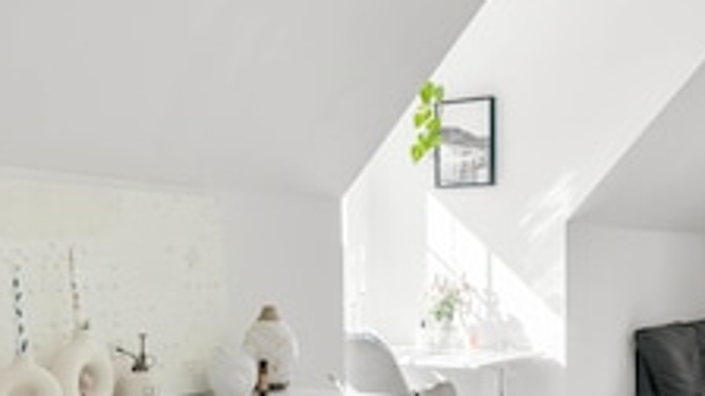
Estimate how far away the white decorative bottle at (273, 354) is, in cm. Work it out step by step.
Edges: (260, 308), (285, 388)
True size ≈ 22.3 cm
Size in pixels = √((285 − 260)² + (388 − 308)²) = 84 px
Focal length ≈ 960 px
Distance = focal length × true size ÷ size in pixels = 960 × 22.3 ÷ 84 = 254.9 cm
